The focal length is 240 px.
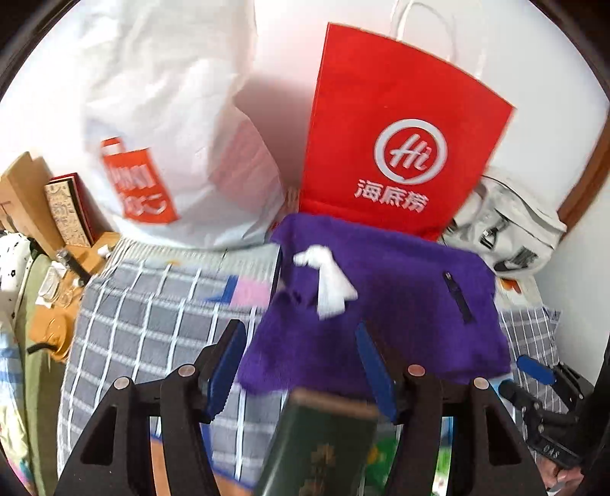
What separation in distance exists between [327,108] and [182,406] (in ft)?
0.81

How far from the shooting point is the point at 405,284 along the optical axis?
0.986 feet

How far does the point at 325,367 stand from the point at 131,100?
28.6 cm

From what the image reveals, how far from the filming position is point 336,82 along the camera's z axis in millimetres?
167

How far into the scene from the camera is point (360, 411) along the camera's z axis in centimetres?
15.7

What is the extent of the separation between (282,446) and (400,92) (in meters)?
0.32

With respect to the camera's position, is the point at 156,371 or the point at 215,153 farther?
the point at 156,371

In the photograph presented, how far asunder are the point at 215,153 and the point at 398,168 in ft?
0.64

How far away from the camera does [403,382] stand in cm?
6.9

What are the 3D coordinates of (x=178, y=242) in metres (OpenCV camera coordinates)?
(-0.152, -0.029, 0.261)

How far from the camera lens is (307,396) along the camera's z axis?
162 millimetres

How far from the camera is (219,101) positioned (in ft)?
0.42

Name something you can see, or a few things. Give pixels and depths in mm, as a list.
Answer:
- white tag (328, 282): 262 mm
- white plastic bag (164, 134): 131 mm
- red paper bag (400, 153): 218 mm
- purple fleece cloth (400, 317): 272 mm
- dark green box (324, 439): 142 mm
- checked blanket (153, 324): 224 mm

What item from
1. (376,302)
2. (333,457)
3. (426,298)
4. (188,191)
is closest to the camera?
(333,457)

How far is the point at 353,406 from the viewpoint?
0.16 metres

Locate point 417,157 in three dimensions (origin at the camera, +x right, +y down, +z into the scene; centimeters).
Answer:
(12.9, -12.0, 21.9)

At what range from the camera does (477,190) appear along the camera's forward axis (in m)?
0.28

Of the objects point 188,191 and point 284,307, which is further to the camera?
point 284,307
